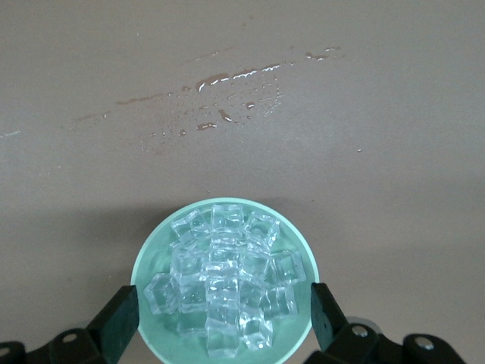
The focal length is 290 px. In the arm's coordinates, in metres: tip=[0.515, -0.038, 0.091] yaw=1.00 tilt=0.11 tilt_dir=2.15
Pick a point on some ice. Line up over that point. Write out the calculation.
Ice: pixel (224, 280)
Going straight down, the gripper lands at: (225, 261)
Offset right in the picture ≈ -0.001 m
Offset up in the picture ≈ -0.015 m
Picture right, in the arm's axes = (cos(yaw), sin(yaw)) = (cos(1.00), sin(1.00)) = (0.540, 0.841)
Picture up, in the arm's axes = (-sin(yaw), cos(yaw)) = (-0.841, 0.540)
Move = offset right × picture right + offset up × picture up = -0.001 × (0.540, 0.841) + (-0.015) × (-0.841, 0.540) = (0.012, -0.009) m
New position = tip + move = (0.515, -0.038) + (0.012, -0.009) = (0.527, -0.047) m
Distance to move = √(0.012² + (-0.009)²) = 0.015 m
Lined up already (within 0.02 m)? 0.015 < 0.02, so yes
